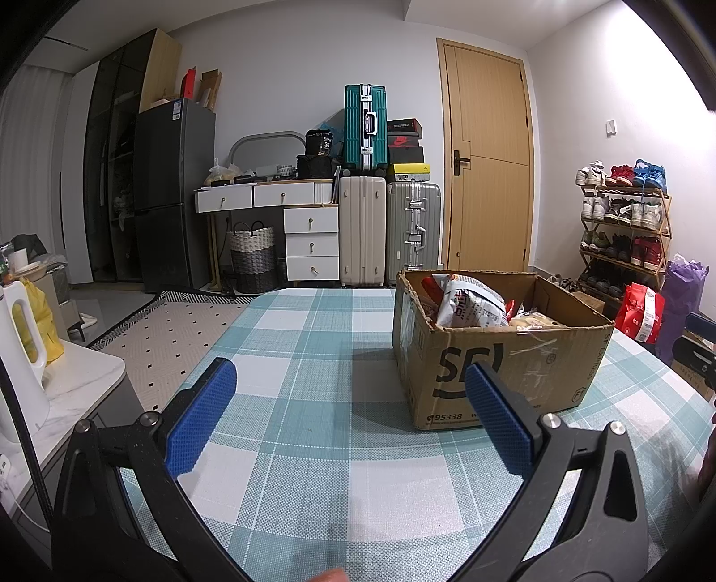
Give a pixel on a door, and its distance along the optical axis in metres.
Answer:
(488,161), 2.243 metres

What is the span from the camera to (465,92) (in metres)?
2.027

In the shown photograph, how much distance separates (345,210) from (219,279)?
4.093 feet

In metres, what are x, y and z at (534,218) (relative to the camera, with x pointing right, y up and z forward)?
(2.047, 0.741, 2.516)

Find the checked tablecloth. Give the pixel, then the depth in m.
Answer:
[313,340], 0.428 m

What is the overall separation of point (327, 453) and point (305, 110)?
251.0 centimetres

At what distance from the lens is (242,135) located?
2.125 meters

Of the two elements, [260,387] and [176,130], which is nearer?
[260,387]

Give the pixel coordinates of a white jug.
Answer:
[18, 345]

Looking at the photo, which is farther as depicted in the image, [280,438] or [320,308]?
[320,308]

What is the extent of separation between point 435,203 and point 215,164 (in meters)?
1.943

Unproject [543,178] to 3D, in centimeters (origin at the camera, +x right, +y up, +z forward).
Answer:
(215.3, 118.4, 237.2)

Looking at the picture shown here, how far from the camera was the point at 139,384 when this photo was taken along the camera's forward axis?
981 millimetres

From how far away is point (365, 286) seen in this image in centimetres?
215.3

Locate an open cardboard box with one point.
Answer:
[497, 367]

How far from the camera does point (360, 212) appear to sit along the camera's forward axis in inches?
77.84

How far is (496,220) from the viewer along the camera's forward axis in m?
2.408

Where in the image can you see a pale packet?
(535, 321)

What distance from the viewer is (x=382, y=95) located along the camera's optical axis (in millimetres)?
1761

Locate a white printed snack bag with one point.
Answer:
[470, 305]

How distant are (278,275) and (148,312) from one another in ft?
3.763

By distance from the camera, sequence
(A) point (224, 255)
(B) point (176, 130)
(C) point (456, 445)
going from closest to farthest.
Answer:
(C) point (456, 445), (B) point (176, 130), (A) point (224, 255)

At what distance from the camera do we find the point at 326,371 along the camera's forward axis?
358mm
